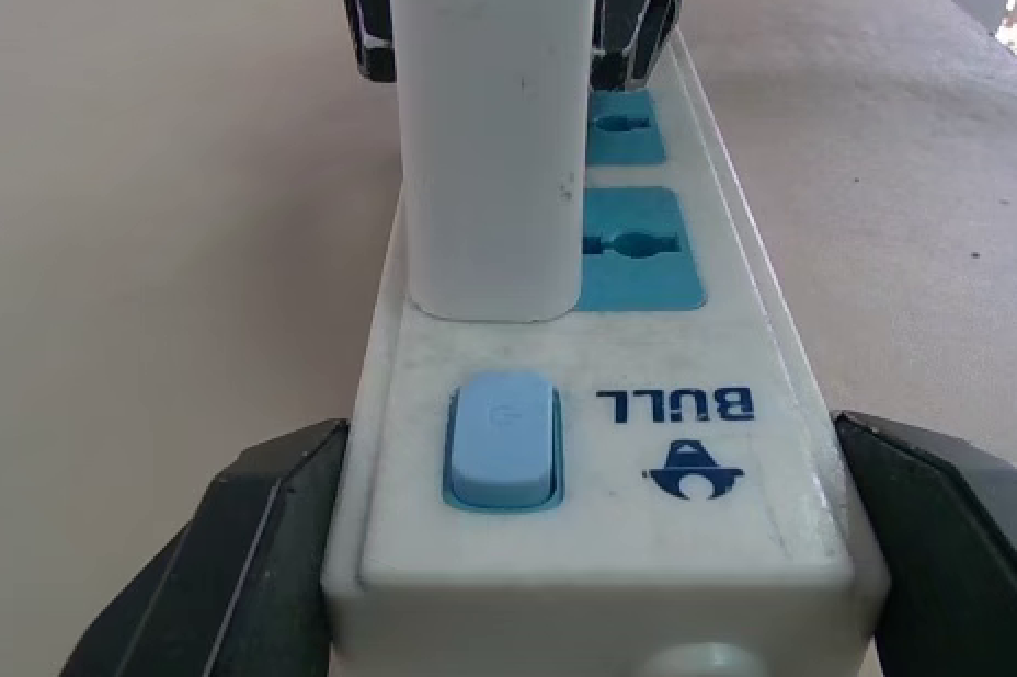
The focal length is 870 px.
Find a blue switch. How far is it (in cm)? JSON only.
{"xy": [500, 467], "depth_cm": 9.1}
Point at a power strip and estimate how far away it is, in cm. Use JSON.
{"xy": [702, 555], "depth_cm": 8.5}
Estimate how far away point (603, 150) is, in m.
0.15
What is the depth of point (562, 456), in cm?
9.6
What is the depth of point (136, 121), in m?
0.23
